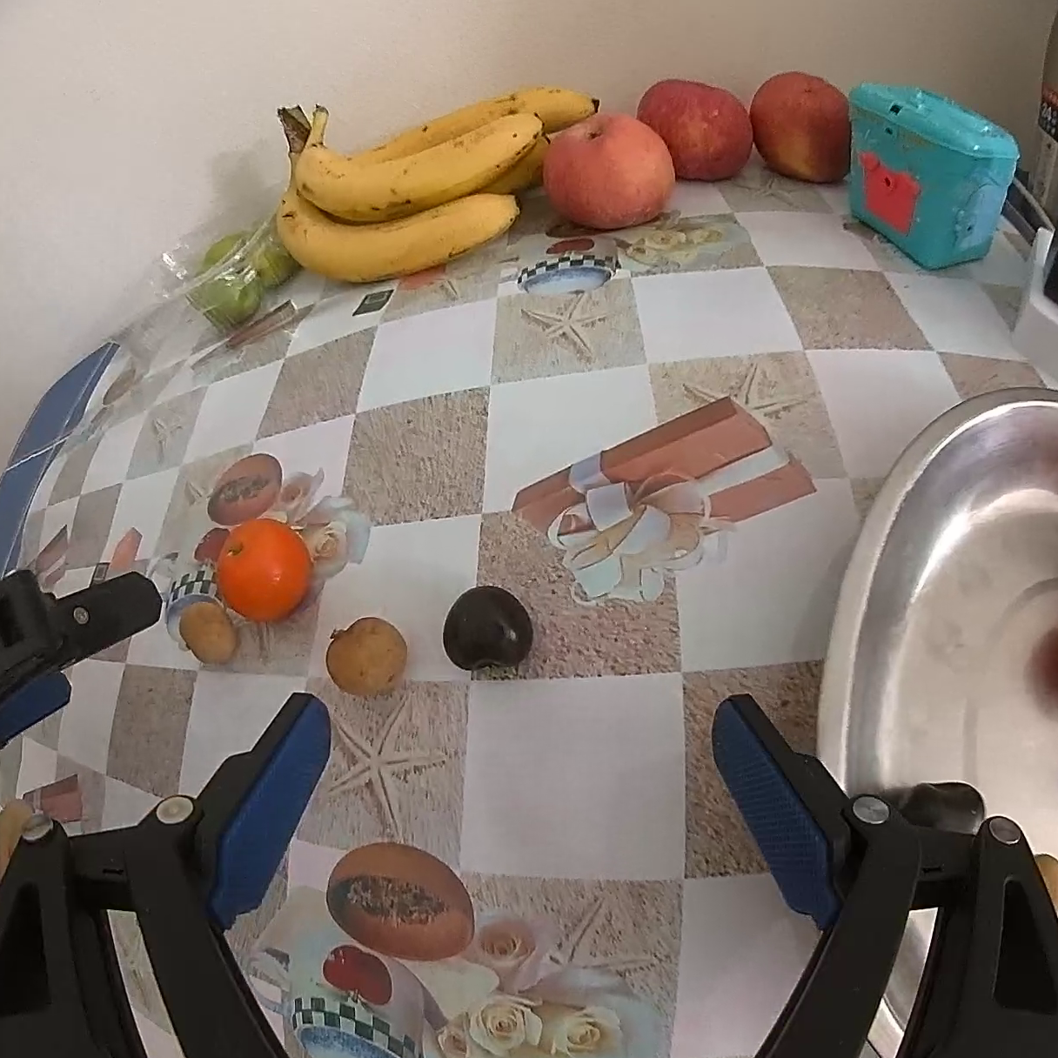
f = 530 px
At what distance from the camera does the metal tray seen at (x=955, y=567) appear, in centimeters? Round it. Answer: 13 centimeters
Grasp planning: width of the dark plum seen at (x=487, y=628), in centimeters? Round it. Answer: 3 centimeters
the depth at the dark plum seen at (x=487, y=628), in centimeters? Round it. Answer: 15 centimeters
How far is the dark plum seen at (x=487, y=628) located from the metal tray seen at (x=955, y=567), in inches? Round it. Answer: 6 inches
